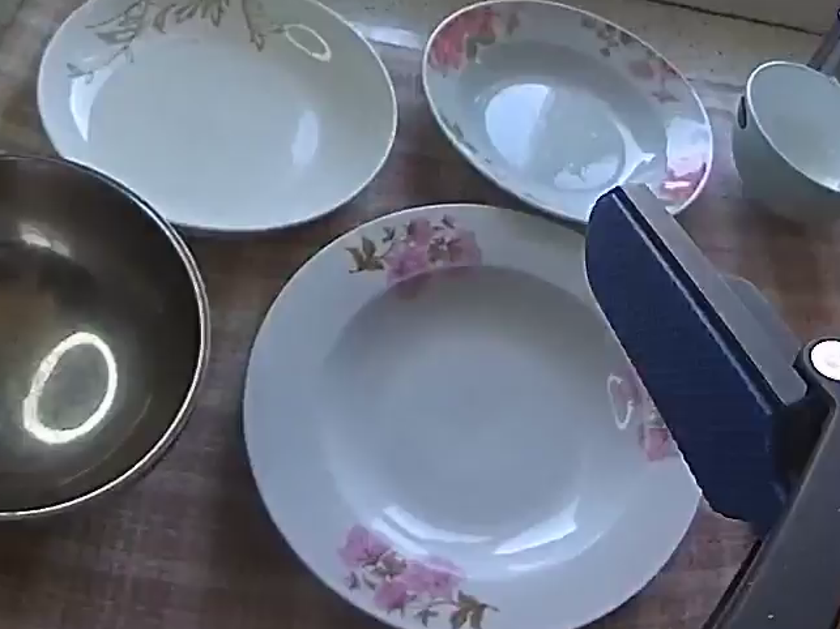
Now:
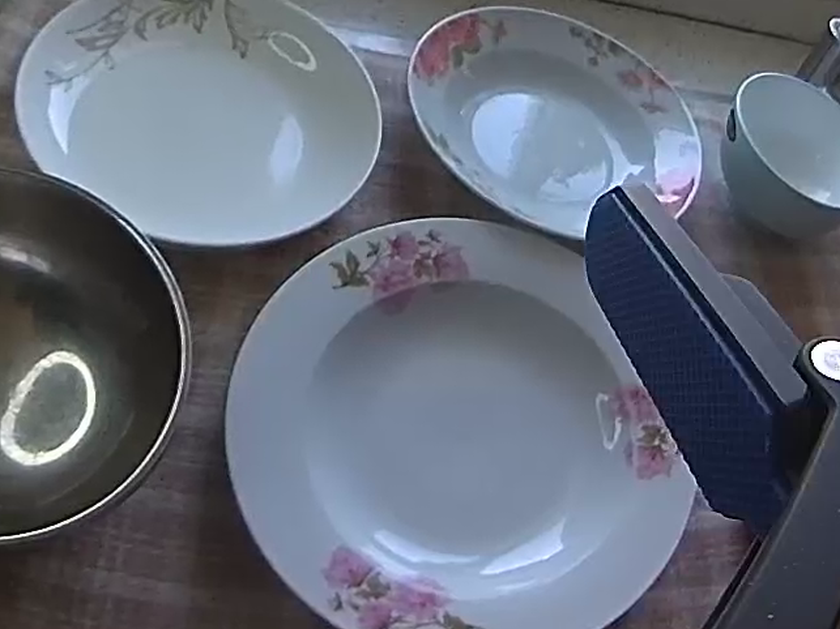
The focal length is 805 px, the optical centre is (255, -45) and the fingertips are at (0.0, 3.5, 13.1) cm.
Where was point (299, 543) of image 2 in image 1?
[316, 524]
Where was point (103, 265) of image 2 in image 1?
[123, 251]
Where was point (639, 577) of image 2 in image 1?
[650, 559]
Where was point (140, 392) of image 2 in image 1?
[159, 374]
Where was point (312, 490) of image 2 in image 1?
[329, 472]
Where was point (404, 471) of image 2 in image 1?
[419, 453]
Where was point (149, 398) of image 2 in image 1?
[168, 380]
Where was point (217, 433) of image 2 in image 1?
[235, 417]
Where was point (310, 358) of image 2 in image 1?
[326, 341]
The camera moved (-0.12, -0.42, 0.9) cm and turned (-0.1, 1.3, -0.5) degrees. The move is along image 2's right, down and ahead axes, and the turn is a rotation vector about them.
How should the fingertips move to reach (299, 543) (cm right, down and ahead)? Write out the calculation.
Match in image 1: (316, 524)
Lens distortion: too large to triangulate
Depth ≈ 22.4 cm
Right of the camera ≈ 1.6 cm
Down from the camera ≈ 20.4 cm
From the fingertips = (right, down, depth) - fingertips = (1.6, 20.4, 22.4) - (0.0, 3.5, 13.1) = (1.6, 16.9, 9.3) cm
If I closed now, would that point be between the fingertips? no
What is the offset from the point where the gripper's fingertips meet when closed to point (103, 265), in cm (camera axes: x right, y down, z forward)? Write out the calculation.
Match in image 1: (123, 251)
Lens distortion: too large to triangulate
Depth ≈ 27.7 cm
Right of the camera ≈ -5.6 cm
Down from the camera ≈ 11.4 cm
From the fingertips = (right, down, depth) - fingertips = (-5.6, 11.4, 27.7) - (0.0, 3.5, 13.1) = (-5.6, 7.9, 14.6) cm
If I closed now, would that point be between the fingertips? no
